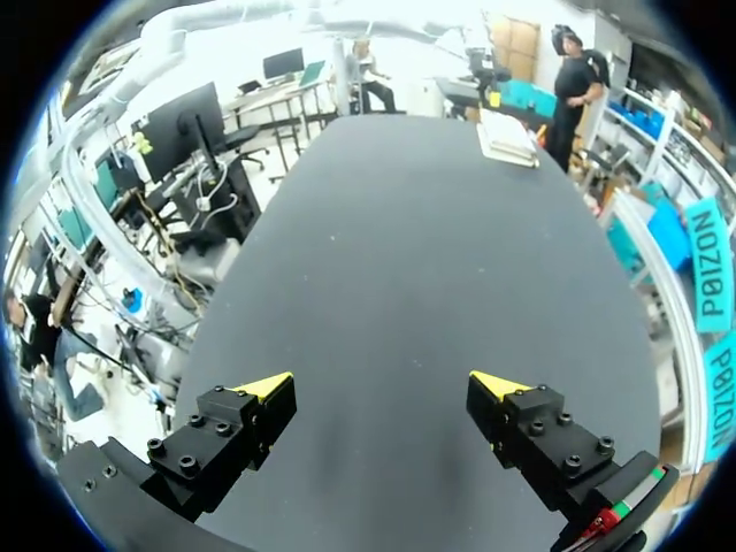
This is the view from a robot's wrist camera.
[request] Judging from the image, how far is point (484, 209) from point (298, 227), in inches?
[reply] 11.8
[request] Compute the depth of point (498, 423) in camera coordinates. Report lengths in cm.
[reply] 7.6
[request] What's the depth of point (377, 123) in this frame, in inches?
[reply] 24.4
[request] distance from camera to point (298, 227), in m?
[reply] 0.347
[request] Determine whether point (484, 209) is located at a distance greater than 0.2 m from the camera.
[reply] Yes.
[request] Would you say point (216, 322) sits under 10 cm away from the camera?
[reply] No.
